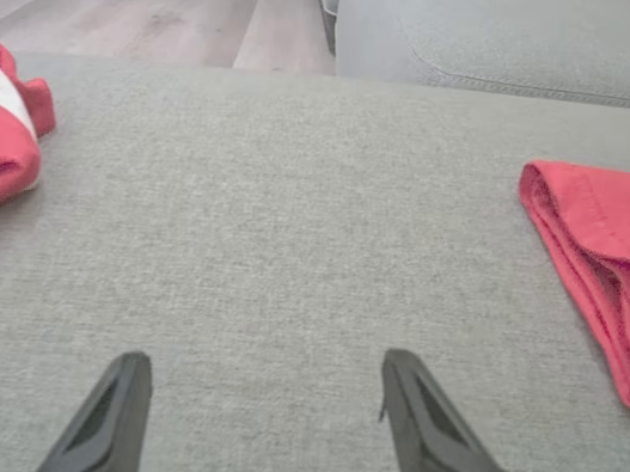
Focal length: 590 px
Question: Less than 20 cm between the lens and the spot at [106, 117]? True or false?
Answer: false

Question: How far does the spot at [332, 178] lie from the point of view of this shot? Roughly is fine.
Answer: 26 cm

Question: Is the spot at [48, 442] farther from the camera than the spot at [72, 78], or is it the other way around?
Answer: the spot at [72, 78]

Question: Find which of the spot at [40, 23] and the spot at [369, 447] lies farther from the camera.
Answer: the spot at [40, 23]

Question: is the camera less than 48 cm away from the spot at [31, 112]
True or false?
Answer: true

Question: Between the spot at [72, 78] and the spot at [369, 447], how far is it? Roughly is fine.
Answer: 30 cm

